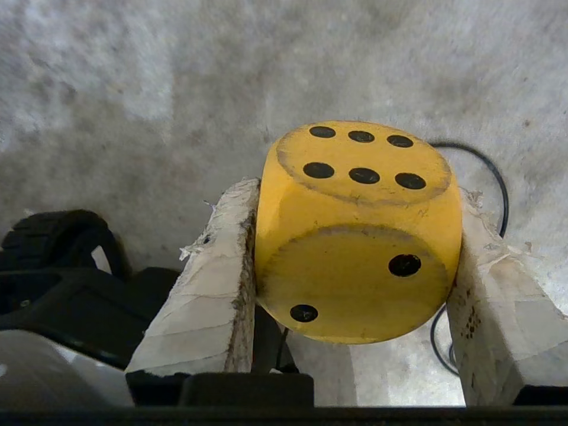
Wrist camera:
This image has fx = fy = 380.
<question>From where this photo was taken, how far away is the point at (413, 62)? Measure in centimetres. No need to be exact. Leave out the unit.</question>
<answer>39</answer>
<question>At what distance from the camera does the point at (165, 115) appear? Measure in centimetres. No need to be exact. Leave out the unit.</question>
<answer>45</answer>
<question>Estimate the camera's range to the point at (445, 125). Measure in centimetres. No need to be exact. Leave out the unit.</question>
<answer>42</answer>
